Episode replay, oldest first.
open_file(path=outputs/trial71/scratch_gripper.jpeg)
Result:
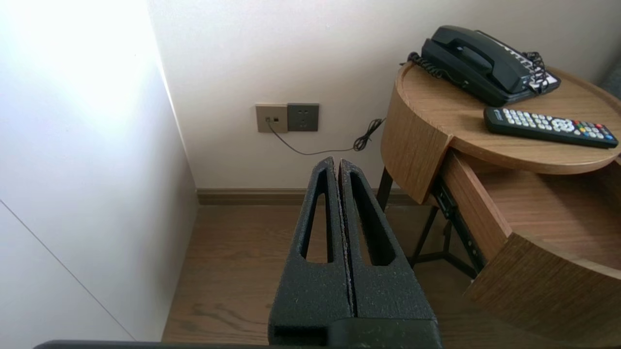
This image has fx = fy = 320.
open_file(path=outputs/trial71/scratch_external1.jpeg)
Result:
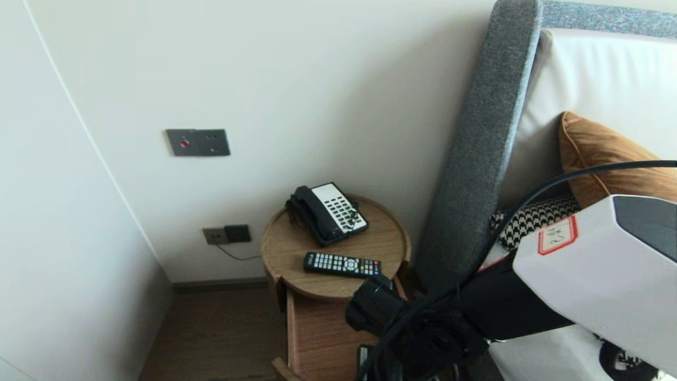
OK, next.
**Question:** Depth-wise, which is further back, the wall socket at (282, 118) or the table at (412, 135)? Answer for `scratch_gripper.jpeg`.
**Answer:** The wall socket is farther.

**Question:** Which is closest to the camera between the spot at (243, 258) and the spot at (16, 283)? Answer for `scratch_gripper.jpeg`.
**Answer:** the spot at (16, 283)

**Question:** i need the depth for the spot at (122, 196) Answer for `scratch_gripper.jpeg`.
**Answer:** The depth is 575 mm.

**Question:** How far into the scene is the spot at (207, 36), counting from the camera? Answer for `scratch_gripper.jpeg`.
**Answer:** 729 mm or so.

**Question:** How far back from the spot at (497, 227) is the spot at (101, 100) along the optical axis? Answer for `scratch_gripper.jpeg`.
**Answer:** My estimate is 119 mm.

